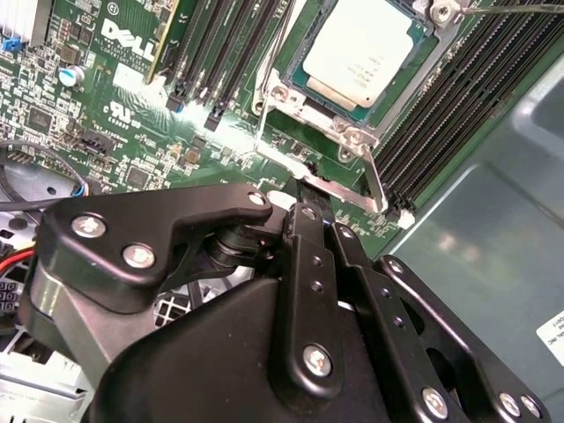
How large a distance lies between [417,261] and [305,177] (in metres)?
0.101

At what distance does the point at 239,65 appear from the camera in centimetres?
17.5

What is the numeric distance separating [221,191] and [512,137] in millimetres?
162

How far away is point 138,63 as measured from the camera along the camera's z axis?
0.576 ft

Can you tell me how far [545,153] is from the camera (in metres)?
0.161

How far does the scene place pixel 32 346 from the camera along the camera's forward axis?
187 millimetres

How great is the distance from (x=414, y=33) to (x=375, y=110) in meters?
0.040

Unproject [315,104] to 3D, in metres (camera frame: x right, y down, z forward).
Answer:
(0.018, -0.055, 0.183)

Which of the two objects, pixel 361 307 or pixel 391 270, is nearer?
pixel 361 307

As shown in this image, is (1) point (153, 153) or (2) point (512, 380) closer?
(2) point (512, 380)

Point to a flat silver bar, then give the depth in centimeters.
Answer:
[344, 193], 16.3 centimeters

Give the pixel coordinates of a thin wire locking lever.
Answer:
[378,181]

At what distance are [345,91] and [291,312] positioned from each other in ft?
0.441

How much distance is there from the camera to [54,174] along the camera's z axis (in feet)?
0.719

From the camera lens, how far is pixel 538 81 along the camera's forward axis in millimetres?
181

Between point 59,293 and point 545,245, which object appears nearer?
point 59,293

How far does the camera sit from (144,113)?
0.189 metres

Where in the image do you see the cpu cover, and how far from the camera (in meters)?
(304, 105), 0.181 meters

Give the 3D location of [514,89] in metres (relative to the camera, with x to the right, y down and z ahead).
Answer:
(0.124, -0.064, 0.183)

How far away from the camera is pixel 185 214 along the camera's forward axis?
3.52 inches
